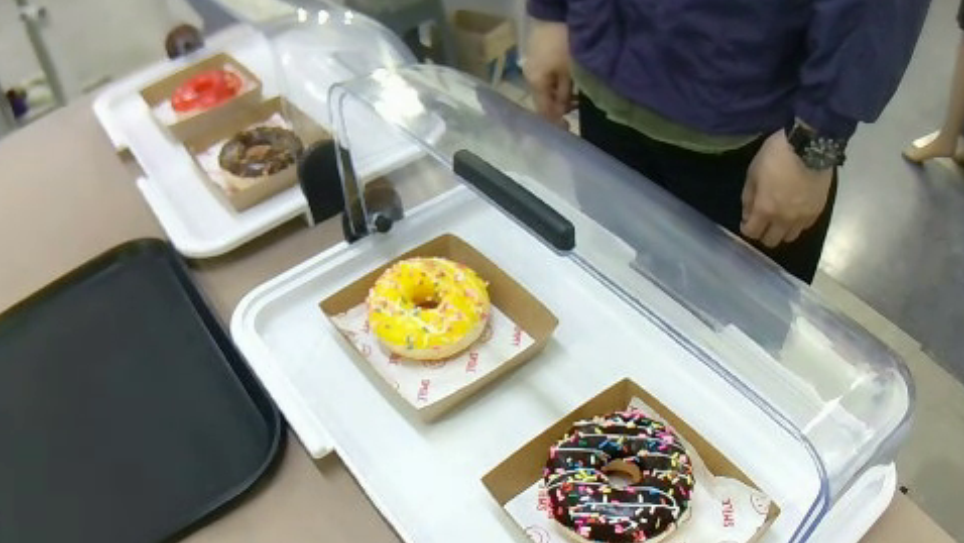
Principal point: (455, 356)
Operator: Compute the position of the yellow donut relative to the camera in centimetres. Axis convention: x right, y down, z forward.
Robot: (-2.1, -4.2, 58.4)
